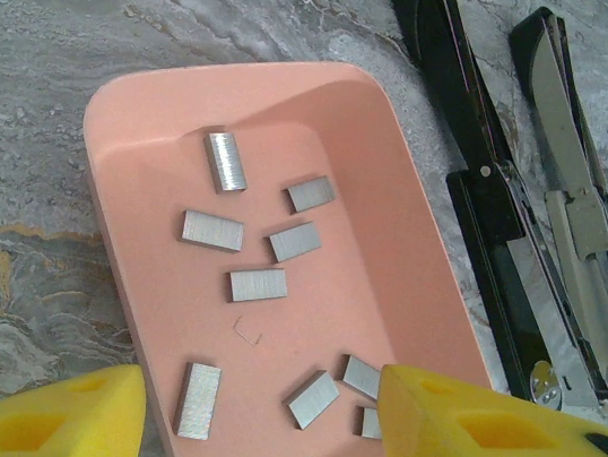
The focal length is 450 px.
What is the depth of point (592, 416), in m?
0.280
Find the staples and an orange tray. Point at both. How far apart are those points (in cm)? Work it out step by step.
Staples: at (260, 284), depth ≈ 18.6 cm
Orange tray: at (131, 212), depth ≈ 17.2 cm
Gap across the image ≈ 5.8 cm
Depth gap = 18.6 - 17.2 = 1.4 cm
Straight-line distance = √(gap across the image² + depth gap²) = √(5.8² + 1.4²) = 6.0 cm
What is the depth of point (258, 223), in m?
0.197
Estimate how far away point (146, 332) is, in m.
0.165
